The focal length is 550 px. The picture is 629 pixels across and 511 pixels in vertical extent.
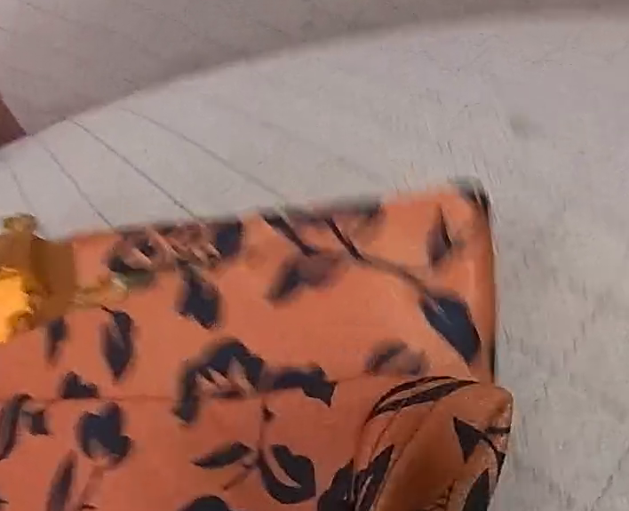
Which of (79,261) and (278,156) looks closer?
(79,261)

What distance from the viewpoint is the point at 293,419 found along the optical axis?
0.154 m

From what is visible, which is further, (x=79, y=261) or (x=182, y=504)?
(x=79, y=261)

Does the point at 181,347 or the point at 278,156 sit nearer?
the point at 181,347

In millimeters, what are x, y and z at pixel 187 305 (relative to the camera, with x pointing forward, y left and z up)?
(201, 47, -17)

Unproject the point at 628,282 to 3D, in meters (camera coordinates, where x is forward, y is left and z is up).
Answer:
(0.188, -0.120, -0.006)

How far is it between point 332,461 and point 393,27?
35.3cm

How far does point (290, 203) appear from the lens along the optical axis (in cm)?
26.9

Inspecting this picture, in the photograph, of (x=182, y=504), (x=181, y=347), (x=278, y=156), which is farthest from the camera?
(x=278, y=156)

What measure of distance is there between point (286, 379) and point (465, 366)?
0.055 m

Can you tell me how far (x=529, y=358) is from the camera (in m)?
0.178

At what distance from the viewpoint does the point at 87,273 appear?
0.236 meters

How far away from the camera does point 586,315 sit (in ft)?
0.601

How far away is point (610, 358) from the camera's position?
0.169 metres

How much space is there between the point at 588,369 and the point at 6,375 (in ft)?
0.768

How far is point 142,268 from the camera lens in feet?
0.737

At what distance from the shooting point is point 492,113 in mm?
278

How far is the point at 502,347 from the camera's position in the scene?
184mm

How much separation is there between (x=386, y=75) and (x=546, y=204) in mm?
152

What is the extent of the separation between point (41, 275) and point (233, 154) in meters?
0.128

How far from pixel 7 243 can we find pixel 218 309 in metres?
0.148

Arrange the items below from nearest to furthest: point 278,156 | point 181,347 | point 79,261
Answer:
point 181,347 < point 79,261 < point 278,156

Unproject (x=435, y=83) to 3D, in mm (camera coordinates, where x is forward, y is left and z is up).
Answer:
(312, -69, 105)
